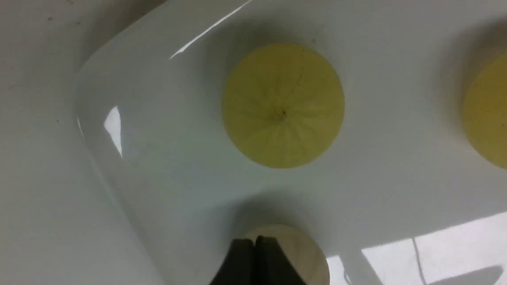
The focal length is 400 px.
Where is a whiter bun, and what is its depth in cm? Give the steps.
Pixel: (306, 260)
Endpoints: (263, 226), (330, 281)
Size in pixels = sqrt((330 - 263)**2 + (281 - 226)**2) = 87 px
Actual size ~ 4.3 cm
Distance = focal length * actual size / size in pixels = 400 * 4.3 / 87 = 19.8 cm
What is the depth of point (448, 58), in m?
0.20
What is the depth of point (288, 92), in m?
0.16
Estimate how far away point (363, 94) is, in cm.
20.1
